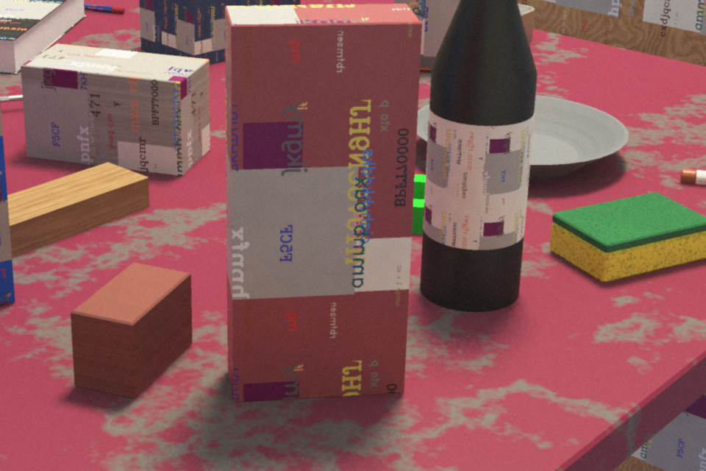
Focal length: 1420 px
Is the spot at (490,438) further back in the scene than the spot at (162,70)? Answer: no
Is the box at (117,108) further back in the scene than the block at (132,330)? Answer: yes
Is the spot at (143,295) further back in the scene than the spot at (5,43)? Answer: no
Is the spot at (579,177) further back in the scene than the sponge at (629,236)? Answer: yes
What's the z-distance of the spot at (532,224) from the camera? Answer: 37.6 inches
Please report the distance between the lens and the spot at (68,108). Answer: 40.1 inches
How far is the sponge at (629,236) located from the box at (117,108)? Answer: 14.8 inches
